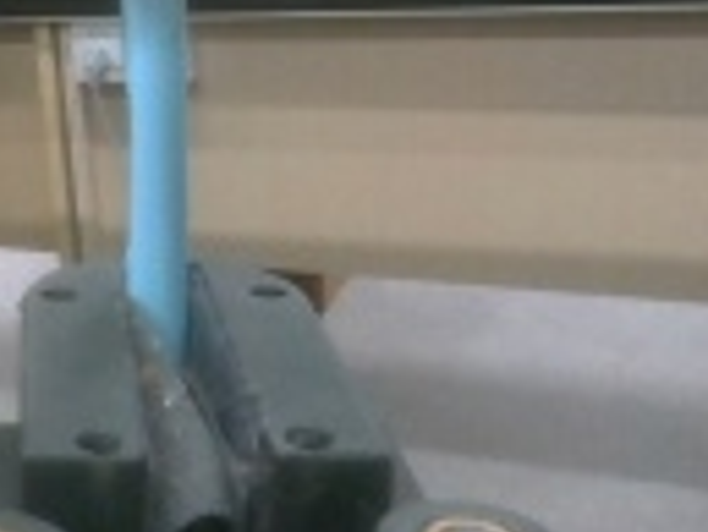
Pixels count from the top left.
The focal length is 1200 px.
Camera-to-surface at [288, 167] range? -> It's 1.53 m away.
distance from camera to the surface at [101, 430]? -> About 0.08 m from the camera.
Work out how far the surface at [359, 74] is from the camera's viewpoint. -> 1.47 m from the camera.
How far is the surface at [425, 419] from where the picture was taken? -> Close to 1.90 m.
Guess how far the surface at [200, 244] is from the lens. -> It's roughly 1.60 m from the lens.
